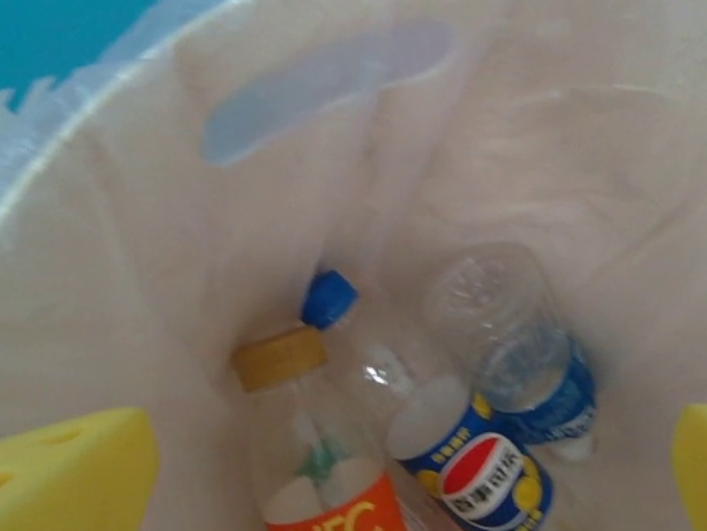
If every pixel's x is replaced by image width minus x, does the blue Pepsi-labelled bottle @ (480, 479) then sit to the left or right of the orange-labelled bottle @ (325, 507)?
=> Left
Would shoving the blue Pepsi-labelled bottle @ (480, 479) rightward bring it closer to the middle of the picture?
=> No
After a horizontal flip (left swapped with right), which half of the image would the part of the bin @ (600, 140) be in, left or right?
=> Left
